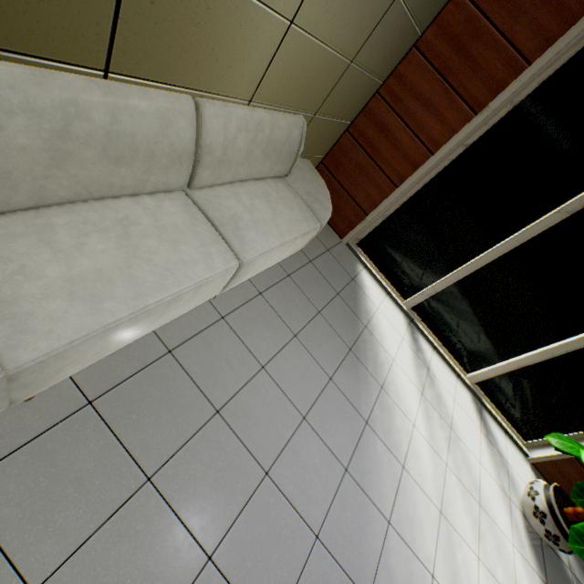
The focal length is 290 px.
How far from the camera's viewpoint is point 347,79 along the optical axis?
268 cm

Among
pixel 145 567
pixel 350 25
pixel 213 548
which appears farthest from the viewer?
pixel 350 25

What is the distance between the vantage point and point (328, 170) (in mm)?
3949

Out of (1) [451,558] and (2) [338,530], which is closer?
(2) [338,530]

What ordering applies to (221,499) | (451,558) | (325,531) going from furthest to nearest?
(451,558)
(325,531)
(221,499)

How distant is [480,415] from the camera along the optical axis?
12.8 ft

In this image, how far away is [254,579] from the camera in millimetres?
1540

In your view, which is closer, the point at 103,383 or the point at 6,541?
the point at 6,541

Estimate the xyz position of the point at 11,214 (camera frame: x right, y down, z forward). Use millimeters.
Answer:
(-1150, -316, 1197)

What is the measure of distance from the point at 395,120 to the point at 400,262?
1751mm

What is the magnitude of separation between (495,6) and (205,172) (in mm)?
3076

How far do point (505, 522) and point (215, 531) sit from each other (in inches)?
127

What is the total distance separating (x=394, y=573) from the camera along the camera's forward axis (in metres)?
2.02

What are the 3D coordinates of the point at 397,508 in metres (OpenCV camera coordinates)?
(0.84, 1.72, 2.32)

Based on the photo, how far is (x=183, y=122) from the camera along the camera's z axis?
157 centimetres

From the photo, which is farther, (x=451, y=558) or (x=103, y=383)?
(x=451, y=558)

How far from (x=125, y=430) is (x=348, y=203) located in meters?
3.52

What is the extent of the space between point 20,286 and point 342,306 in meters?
2.79

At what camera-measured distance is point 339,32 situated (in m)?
2.08

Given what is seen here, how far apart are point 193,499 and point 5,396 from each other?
3.38ft

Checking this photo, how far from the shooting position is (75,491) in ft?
4.35

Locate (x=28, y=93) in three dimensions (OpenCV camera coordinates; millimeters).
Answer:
(-921, -694, 1021)

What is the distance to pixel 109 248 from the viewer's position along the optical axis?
4.41 ft
